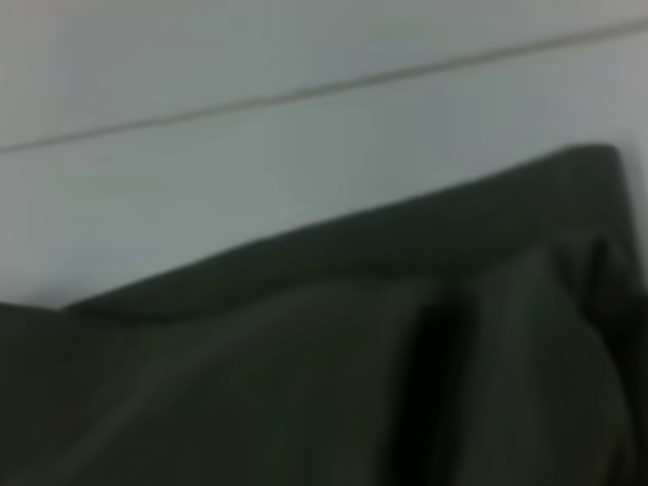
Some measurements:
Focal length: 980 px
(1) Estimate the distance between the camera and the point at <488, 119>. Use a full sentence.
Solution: Along the camera's viewing axis, the point at <488, 119> is 337 millimeters out.
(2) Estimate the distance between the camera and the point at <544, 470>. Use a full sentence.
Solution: Along the camera's viewing axis, the point at <544, 470> is 246 millimeters out.
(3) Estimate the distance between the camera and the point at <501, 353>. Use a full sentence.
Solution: Along the camera's viewing axis, the point at <501, 353> is 267 millimeters out.
